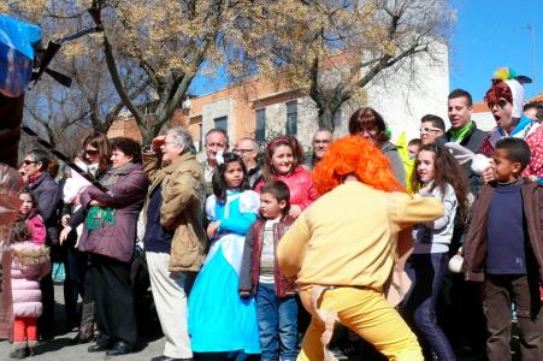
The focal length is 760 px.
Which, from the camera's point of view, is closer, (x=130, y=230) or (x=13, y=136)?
(x=13, y=136)

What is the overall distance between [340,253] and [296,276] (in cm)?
63

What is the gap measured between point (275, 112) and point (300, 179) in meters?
36.7

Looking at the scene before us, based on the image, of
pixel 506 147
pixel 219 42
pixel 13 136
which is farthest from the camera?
pixel 219 42

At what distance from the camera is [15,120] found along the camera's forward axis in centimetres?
290

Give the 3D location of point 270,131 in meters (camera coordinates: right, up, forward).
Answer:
(-0.07, 2.76, 43.00)

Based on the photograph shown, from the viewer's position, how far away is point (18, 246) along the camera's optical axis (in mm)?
7763

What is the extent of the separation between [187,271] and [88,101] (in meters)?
24.5

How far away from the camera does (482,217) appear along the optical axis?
5420 mm

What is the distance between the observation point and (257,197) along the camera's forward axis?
709cm

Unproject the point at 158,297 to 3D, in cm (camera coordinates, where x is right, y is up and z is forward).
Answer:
(-108, -112, 732)

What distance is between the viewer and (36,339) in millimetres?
7949

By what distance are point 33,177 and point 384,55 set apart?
20147mm

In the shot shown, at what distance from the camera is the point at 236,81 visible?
24.0 meters

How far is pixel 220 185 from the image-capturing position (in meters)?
7.10

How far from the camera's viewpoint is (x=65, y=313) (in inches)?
391

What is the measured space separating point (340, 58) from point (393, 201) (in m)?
23.4

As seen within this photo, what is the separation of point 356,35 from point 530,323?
69.7 feet

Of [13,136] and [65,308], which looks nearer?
[13,136]

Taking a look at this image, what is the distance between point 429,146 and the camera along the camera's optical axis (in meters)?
5.96

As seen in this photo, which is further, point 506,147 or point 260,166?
point 260,166

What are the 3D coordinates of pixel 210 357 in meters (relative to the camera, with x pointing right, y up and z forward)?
(-0.57, -1.66, 7.15)

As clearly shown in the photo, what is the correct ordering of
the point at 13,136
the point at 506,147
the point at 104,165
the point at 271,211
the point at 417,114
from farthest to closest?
1. the point at 417,114
2. the point at 104,165
3. the point at 271,211
4. the point at 506,147
5. the point at 13,136
